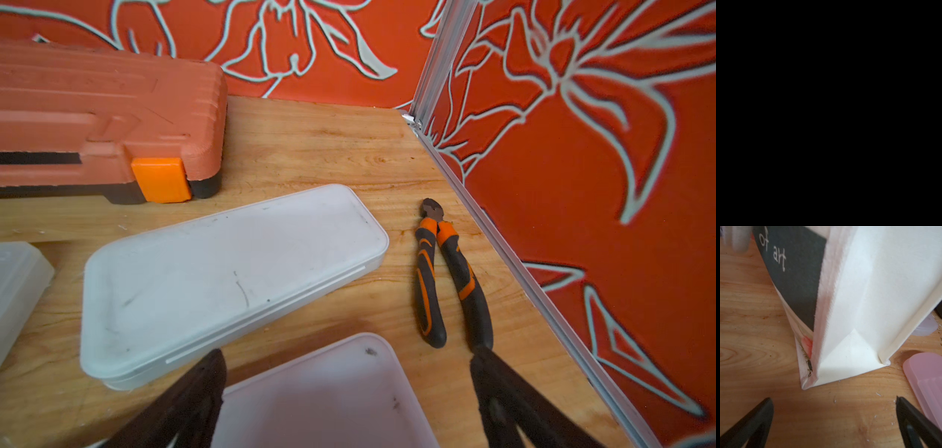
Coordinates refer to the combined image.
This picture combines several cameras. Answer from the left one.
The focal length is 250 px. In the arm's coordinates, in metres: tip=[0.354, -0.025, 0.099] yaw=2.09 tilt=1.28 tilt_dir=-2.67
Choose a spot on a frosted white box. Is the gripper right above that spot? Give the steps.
Frosted white box: pixel (329, 396)
Where the gripper would land: (335, 403)
Gap right in the image: about -0.003 m
Gap up in the image: about 0.003 m
Image right, in the arm's axes = (cos(yaw), sin(yaw)) = (cos(2.09), sin(2.09)) = (-0.496, 0.868)
Image up, in the arm's axes = (-sin(yaw), cos(yaw)) = (-0.868, -0.496)
Move = gap right * image right + gap up * image up = -0.003 * (-0.496, 0.868) + 0.003 * (-0.868, -0.496) = (-0.001, -0.004) m
Goal = tip + move = (0.354, -0.025) + (-0.001, -0.004) = (0.353, -0.029) m
Distance to move = sqrt((-0.001)^2 + (-0.004)^2) = 0.004 m
Lined up (within 0.02 m)? 0.004 < 0.02, so yes
